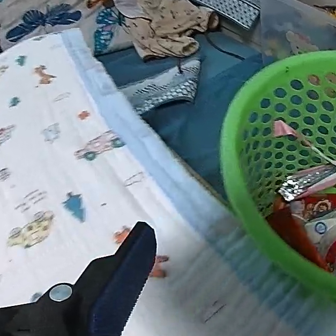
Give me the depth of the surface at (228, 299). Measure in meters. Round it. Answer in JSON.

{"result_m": 0.21}

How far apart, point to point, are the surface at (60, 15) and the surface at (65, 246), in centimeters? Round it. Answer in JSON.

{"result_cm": 93}

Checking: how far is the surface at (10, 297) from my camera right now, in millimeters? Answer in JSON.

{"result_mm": 229}

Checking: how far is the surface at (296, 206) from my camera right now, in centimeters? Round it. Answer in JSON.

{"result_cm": 41}

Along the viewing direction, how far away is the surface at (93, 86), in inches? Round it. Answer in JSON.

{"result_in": 15}

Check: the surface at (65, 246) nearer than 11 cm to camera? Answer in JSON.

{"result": false}

